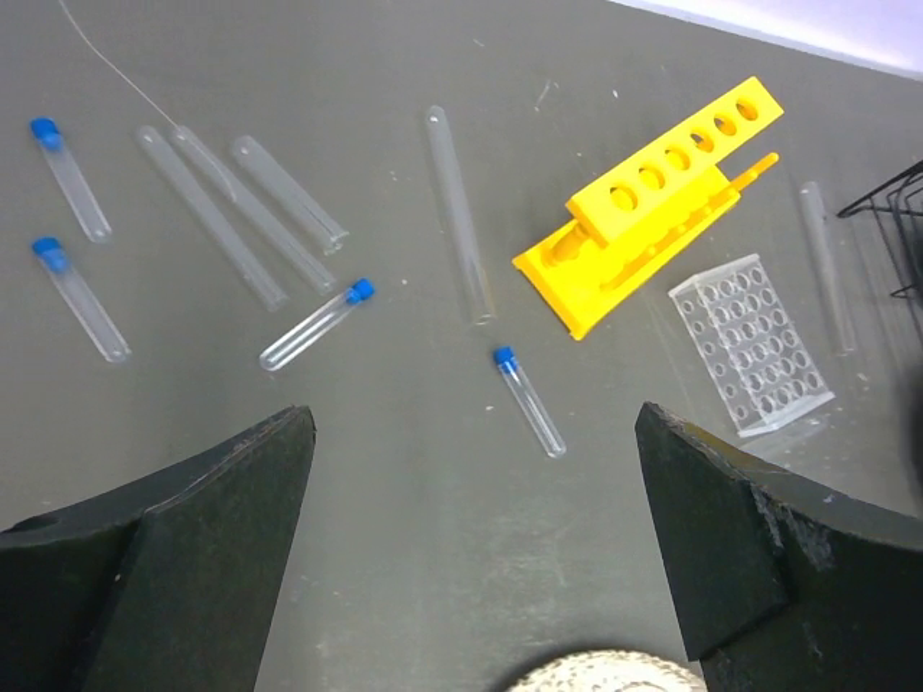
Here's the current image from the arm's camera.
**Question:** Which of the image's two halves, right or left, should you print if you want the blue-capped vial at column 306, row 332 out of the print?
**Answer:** Right.

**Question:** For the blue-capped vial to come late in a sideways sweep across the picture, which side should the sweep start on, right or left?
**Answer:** Right.

